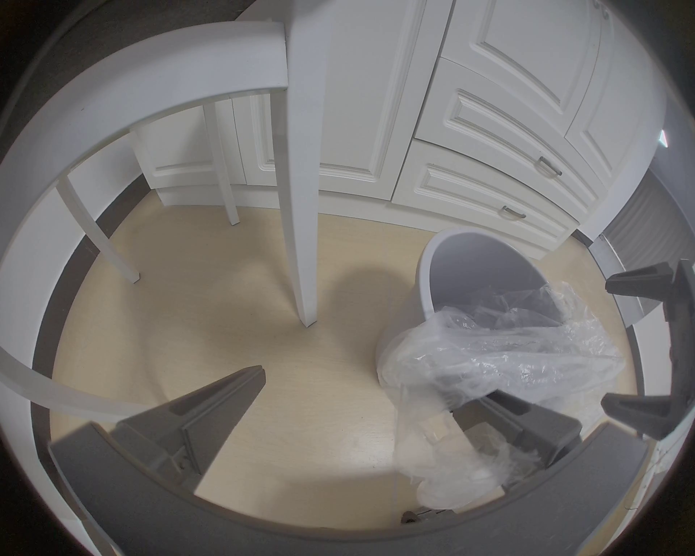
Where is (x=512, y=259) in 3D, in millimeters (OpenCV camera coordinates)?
(229, -27, 207)

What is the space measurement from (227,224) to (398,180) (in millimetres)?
484

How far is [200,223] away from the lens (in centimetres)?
46.3

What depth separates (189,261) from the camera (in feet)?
1.279

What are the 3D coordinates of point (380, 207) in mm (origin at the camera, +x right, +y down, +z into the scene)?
(96, -203, 512)

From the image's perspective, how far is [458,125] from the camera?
11.53 inches

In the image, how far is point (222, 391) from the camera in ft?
0.193

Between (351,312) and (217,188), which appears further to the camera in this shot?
(217,188)

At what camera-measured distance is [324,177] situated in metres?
0.436

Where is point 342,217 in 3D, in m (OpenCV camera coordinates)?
(-0.013, -0.183, 0.547)

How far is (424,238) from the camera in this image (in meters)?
0.553

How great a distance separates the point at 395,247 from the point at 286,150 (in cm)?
44.5

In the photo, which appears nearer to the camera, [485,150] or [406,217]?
[485,150]

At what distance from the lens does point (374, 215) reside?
0.539 m

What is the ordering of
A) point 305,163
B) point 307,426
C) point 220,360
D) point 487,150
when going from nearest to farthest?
point 305,163
point 307,426
point 220,360
point 487,150

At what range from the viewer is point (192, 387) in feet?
0.817

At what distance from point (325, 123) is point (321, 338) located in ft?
1.449

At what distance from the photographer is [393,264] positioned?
473 mm

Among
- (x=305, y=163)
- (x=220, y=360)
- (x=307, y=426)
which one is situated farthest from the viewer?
(x=220, y=360)

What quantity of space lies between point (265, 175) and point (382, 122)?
31.1cm

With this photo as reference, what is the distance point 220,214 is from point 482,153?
733 millimetres

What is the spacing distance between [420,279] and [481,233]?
0.137m
